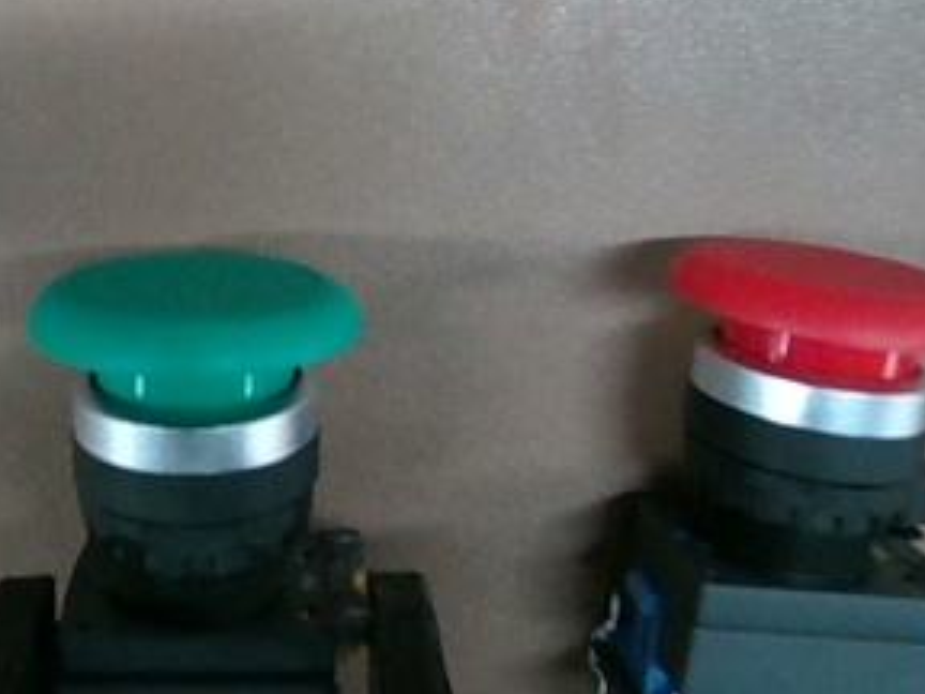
If an object sitting exactly at the photo's centre swapped places with the red-capped button at <807, 313>, which way would the red-capped button at <807, 313> move, left or right? Format: JSON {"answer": "left"}
Numbering the items starting from the image's right edge, which gets number 1, the red-capped button at <807, 313> or the green button at <194, 335>? Format: JSON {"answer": "the red-capped button"}
Looking at a transparency of this image from its reverse side, is the green button at <194, 335> to the left or right? Format: JSON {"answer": "right"}
